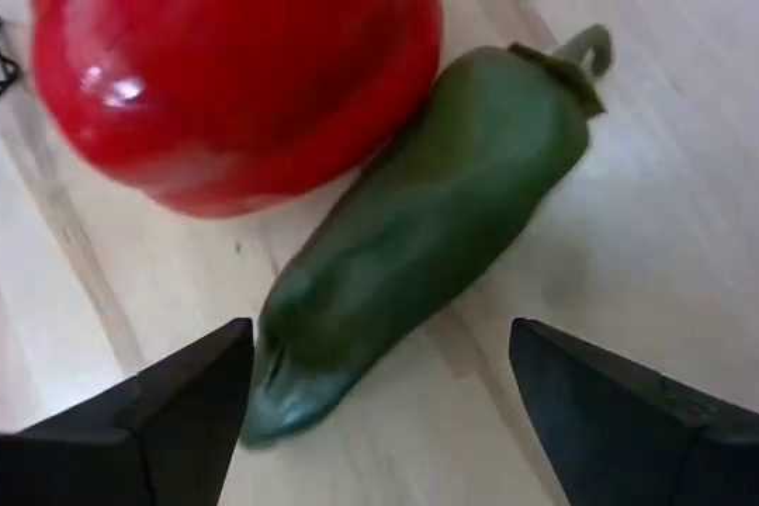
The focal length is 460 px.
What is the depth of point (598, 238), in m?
0.113
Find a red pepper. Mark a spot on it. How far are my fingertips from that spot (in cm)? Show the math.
Where the fingertips would meet: at (384, 337), depth: about 11.0 cm
Red pepper: at (224, 99), depth: about 8.1 cm
Ahead = object depth - fingertip depth = 8.1 - 11.0 = -2.9 cm
Right of the fingertips: about -3.1 cm
Down from the fingertips: about -4.7 cm
Straight-line distance = sqrt(ahead^2 + right^2 + down^2) = sqrt((-2.9)^2 + (-3.1)^2 + (-4.7)^2) = 6.3 cm
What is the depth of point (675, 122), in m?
0.107
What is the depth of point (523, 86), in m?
0.092
